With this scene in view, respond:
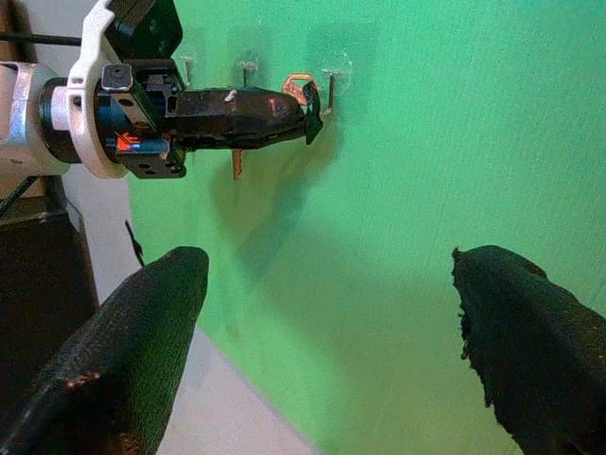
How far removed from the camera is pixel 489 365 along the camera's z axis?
0.280ft

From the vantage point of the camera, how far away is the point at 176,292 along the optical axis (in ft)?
0.25

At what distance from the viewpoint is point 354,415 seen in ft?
0.97

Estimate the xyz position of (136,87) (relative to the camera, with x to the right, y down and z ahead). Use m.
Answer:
(-0.078, -0.064, 0.176)

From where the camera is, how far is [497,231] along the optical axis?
0.19 meters

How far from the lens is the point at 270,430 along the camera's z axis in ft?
1.33

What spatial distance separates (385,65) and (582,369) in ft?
0.61

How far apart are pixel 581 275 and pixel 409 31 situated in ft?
0.46

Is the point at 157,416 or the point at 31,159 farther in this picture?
the point at 31,159

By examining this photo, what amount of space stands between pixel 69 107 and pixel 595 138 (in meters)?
0.24

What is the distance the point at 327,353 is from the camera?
0.30 meters

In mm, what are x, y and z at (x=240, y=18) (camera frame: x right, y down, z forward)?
(-47, -153, 280)

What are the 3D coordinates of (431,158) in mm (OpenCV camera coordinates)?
(68, -35, 203)

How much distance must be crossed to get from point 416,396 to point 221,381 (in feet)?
0.94

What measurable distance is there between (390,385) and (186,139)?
0.684 feet

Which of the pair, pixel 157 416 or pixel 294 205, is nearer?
pixel 157 416

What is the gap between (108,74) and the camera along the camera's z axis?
0.17m

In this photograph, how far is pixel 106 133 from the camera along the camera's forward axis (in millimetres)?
205

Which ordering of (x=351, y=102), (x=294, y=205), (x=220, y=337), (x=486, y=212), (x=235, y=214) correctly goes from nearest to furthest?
(x=486, y=212) < (x=351, y=102) < (x=294, y=205) < (x=235, y=214) < (x=220, y=337)

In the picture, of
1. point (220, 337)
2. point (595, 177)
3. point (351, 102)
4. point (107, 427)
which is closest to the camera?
point (107, 427)

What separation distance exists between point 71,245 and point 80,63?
2.426ft

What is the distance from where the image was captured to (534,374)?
70 mm
